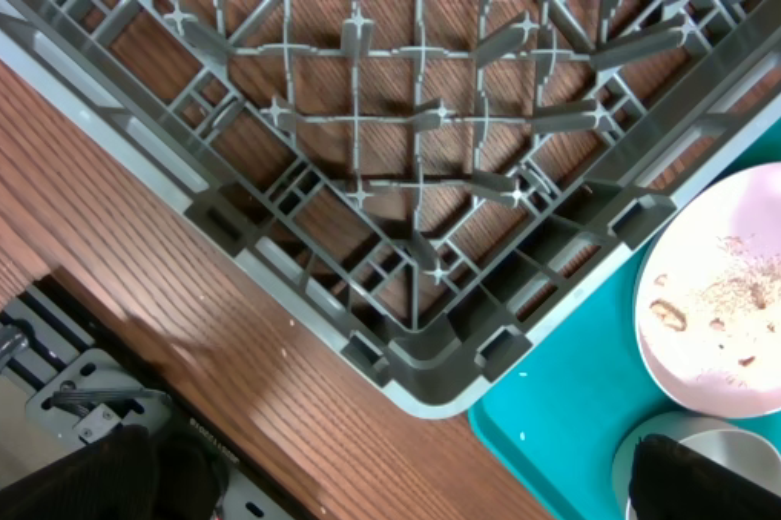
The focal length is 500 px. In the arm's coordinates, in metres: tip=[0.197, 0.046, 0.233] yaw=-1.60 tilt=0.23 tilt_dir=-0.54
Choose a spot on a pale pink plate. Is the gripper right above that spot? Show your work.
Pale pink plate: pixel (743, 283)
Spot straight below the gripper: (352, 238)
Gap right in the image: about 0.278 m
Gap up in the image: about -0.032 m
Image right, in the arm's axes = (cos(yaw), sin(yaw)) = (cos(-1.60), sin(-1.60)) = (-0.029, -1.000)
Image up, in the arm's axes = (-sin(yaw), cos(yaw)) = (1.000, -0.029)
Move = gap right * image right + gap up * image up = 0.278 * (-0.029, -1.000) + (-0.032) * (1.000, -0.029) = (-0.040, -0.277) m
New position = tip + move = (0.197, 0.046) + (-0.040, -0.277) = (0.157, -0.231) m
Distance to move = sqrt((-0.040)^2 + (-0.277)^2) = 0.280 m
Lined up (within 0.02 m)? 0.280 >= 0.02, so no
